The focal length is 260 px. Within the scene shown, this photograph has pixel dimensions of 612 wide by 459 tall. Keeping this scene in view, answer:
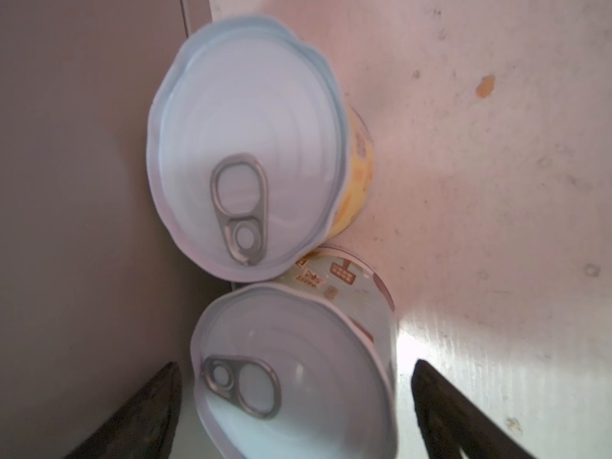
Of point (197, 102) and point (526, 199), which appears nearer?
point (197, 102)

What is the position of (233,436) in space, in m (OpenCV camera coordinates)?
(-0.028, 0.074, 0.097)

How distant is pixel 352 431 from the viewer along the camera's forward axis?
3.17 inches

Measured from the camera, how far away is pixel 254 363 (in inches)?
3.46

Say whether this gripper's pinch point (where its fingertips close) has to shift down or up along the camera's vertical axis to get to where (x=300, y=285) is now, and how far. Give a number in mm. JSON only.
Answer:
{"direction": "up", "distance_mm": 33}

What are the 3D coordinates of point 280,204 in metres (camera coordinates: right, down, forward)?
(-0.008, -0.007, 0.079)

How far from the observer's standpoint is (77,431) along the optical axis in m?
0.08

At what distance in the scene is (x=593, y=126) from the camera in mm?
99

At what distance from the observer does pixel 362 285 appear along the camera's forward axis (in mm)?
110

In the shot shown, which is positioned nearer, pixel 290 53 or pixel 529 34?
pixel 290 53

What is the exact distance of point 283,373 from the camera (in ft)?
0.28

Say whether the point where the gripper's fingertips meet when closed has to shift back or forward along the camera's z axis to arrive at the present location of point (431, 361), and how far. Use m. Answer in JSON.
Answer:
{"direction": "forward", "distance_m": 0.033}

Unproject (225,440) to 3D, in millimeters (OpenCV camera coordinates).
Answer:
(-31, 76, 98)

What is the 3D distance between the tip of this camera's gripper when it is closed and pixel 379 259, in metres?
0.07

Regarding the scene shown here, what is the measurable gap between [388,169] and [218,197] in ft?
0.26

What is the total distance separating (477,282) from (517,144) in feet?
0.18

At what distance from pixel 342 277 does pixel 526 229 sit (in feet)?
0.25

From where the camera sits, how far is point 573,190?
0.10m

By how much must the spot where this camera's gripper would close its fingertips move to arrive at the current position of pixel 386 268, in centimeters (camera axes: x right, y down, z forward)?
(4.5, -3.2, 3.5)

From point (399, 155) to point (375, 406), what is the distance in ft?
0.31

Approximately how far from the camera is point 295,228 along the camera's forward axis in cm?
7.8

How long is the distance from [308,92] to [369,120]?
6.1 centimetres

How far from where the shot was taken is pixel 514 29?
0.10 meters

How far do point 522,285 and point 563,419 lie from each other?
0.178 ft
